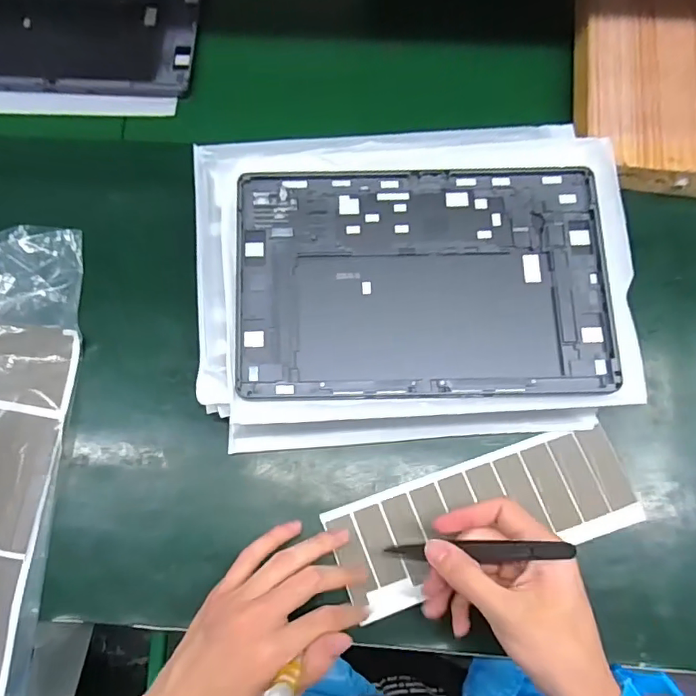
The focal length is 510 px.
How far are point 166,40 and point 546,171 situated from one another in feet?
1.186

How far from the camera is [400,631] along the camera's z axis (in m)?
0.333

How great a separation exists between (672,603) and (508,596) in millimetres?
158

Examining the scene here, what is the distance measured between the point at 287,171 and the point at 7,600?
36.7 centimetres

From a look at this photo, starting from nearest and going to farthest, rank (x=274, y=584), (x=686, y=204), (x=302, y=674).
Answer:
(x=302, y=674) → (x=274, y=584) → (x=686, y=204)

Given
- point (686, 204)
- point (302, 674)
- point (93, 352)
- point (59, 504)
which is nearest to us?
point (302, 674)

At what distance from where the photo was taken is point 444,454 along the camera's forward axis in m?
0.380

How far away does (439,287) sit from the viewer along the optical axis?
37.7 centimetres

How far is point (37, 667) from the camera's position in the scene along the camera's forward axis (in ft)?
2.065

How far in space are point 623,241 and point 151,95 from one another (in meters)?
0.411

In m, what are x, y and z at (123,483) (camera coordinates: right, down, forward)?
(-0.167, 0.101, 0.353)

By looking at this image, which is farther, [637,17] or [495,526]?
[637,17]

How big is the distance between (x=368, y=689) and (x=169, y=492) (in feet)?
0.851

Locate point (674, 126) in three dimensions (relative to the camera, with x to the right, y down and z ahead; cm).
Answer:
(25.4, -16.8, 46.2)

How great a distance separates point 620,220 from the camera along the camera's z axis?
0.403 meters

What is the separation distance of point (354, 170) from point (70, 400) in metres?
0.275

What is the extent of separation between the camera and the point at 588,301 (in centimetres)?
38.0

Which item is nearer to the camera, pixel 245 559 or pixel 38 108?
pixel 245 559

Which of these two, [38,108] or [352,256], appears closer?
[352,256]

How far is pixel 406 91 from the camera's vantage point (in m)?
0.490

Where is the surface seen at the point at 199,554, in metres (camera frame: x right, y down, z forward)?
(-0.108, 0.151, 0.343)

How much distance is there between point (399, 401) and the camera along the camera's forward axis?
0.343 m

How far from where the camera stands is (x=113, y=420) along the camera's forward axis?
0.370m
